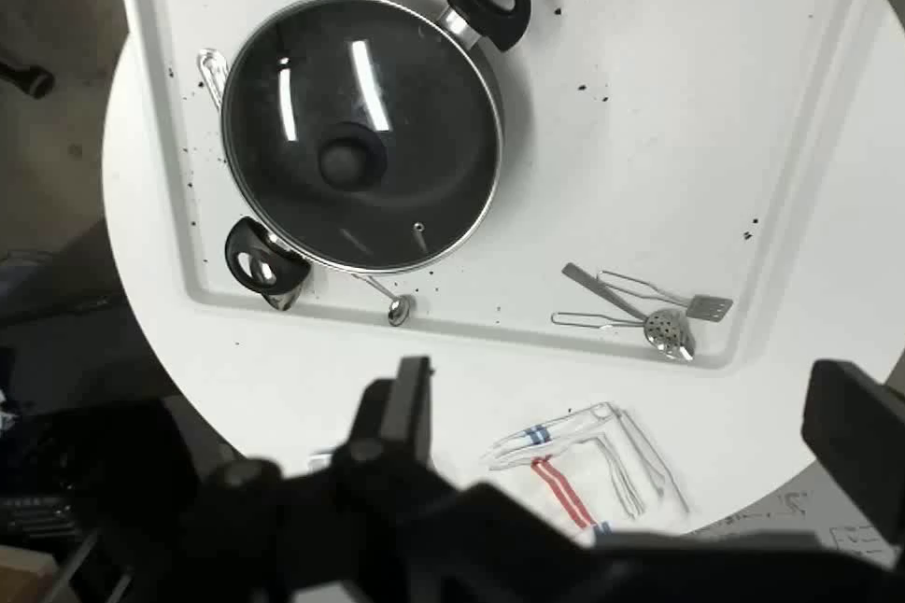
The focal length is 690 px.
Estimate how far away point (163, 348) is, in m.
0.89
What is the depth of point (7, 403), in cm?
136.0
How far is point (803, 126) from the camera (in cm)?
63.5
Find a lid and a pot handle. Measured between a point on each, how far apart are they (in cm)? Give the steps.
Lid: at (439, 146), depth ≈ 68.4 cm
Pot handle: at (512, 24), depth ≈ 52.3 cm
Difference in the image plane ≈ 8.7 cm
Depth difference = 68.4 - 52.3 = 16.1 cm
Total distance = √(difference in the image plane² + depth difference²) = √(8.7² + 16.1²) = 18.3 cm
